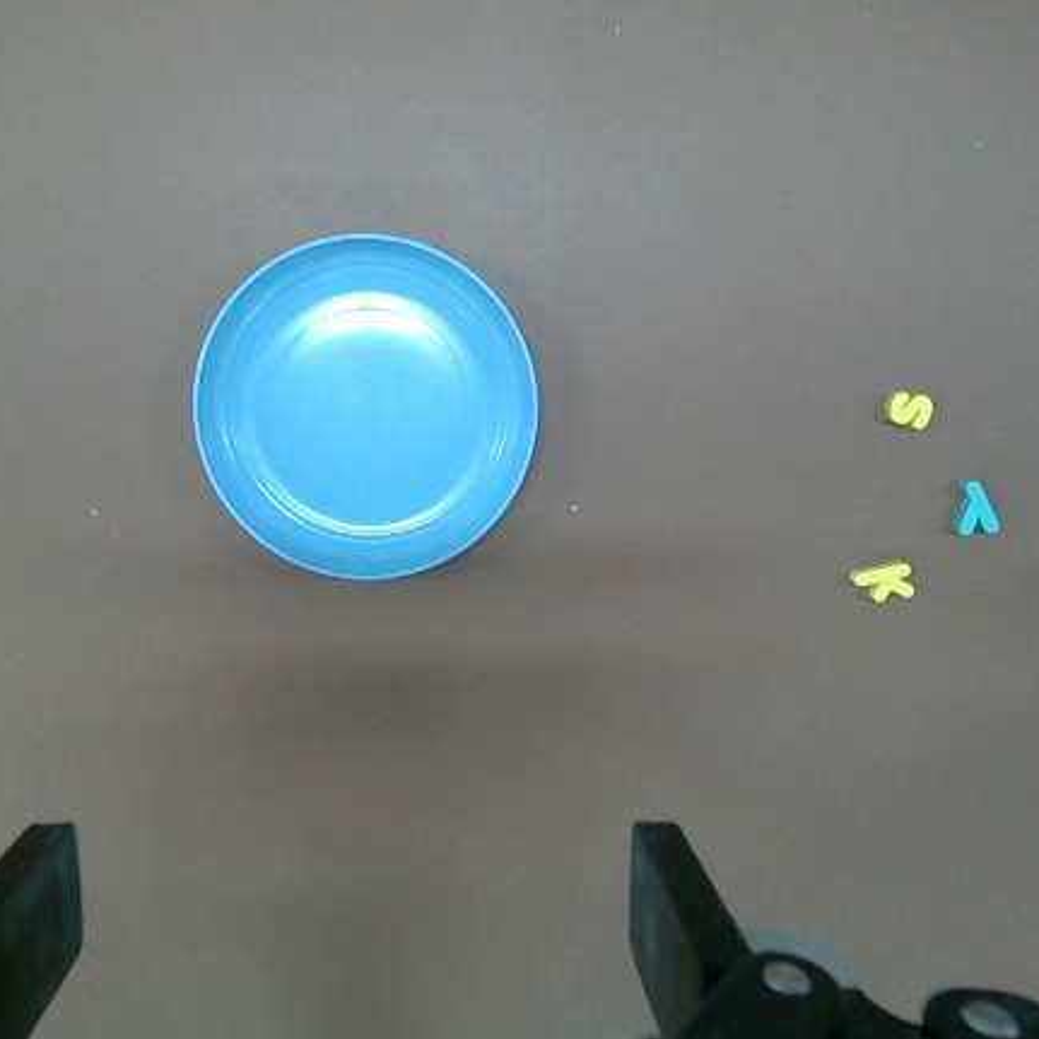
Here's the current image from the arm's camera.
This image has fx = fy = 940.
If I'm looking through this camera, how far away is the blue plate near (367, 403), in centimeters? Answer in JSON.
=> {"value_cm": 55}
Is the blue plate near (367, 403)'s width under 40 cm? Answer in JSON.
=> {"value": true}
